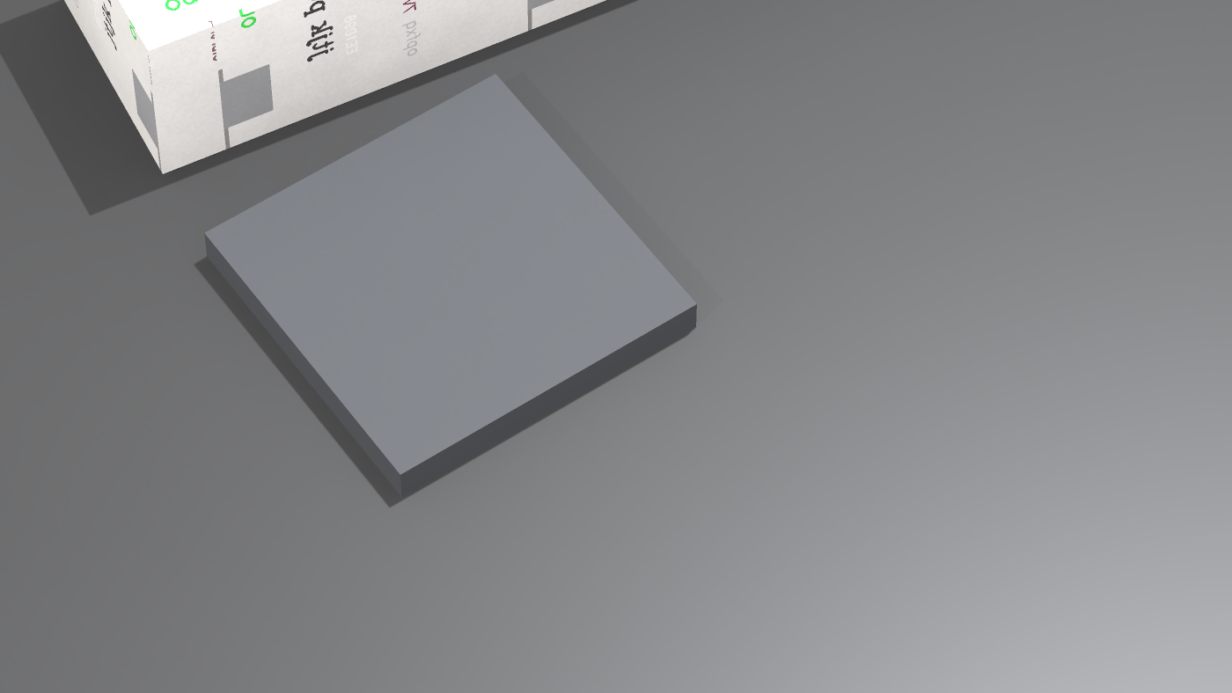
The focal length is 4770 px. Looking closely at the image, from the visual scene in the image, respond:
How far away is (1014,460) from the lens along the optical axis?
2.820 feet

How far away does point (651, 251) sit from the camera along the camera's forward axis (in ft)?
2.91

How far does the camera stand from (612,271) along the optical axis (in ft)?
2.87

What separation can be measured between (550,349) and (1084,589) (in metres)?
0.11

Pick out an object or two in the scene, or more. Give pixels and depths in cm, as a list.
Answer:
- tile (450,283): 87.2 cm

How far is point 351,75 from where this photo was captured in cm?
89.8

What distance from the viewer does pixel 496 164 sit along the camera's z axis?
2.912 feet

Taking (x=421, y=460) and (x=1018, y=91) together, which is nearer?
(x=421, y=460)

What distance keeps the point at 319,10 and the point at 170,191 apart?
4.6cm

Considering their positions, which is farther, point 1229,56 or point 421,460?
point 1229,56

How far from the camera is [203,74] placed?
2.876 feet

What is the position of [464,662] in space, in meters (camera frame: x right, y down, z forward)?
(-0.027, 0.055, 0.835)

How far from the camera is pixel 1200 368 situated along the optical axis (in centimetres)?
87.1

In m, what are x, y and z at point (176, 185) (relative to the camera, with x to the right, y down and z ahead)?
(-0.082, -0.030, 0.894)

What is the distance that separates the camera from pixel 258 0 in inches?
34.23

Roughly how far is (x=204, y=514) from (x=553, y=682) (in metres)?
0.07
